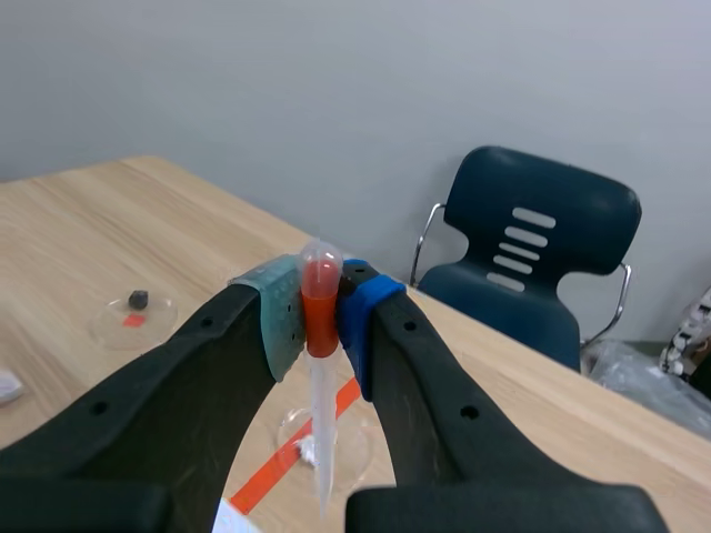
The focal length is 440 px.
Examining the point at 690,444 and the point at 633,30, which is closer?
the point at 690,444

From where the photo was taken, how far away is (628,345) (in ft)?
5.121

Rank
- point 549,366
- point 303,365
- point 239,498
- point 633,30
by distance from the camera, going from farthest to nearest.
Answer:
point 633,30, point 549,366, point 303,365, point 239,498

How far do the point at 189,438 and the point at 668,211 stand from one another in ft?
5.171

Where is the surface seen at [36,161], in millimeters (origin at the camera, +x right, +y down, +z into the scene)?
(-819, -258, 1079)

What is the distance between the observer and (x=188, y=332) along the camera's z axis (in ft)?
0.262

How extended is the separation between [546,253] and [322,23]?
77.5 centimetres

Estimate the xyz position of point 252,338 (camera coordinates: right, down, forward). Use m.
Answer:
(-0.022, 0.015, 0.089)

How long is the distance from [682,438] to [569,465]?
16.5cm

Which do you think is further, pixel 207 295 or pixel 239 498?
pixel 207 295

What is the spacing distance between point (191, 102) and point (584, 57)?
3.106ft

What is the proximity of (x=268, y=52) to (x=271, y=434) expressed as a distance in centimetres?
86.0

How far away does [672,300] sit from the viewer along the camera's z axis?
5.023 feet

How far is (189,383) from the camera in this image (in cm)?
7.1

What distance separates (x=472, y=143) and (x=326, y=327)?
3.717 feet

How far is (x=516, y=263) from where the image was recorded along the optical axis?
3.903 ft

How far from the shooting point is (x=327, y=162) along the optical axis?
3.763ft

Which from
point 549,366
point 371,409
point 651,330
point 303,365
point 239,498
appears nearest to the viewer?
point 239,498

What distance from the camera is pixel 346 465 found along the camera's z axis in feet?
1.311

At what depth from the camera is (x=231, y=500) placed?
35.8 cm

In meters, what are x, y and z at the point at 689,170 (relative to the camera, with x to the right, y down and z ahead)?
(0.935, -0.268, 1.225)

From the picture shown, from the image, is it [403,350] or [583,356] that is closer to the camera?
[403,350]

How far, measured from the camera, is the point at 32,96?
981 millimetres
